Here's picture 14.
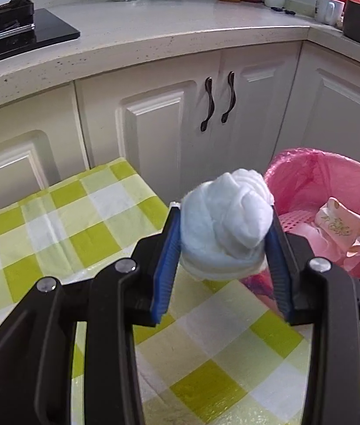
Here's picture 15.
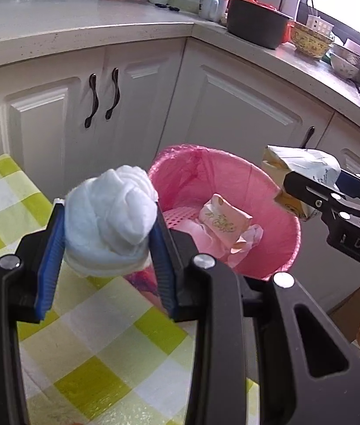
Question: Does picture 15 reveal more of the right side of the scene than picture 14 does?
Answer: yes

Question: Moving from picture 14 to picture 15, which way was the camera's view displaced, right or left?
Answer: right

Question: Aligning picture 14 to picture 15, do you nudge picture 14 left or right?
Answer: left

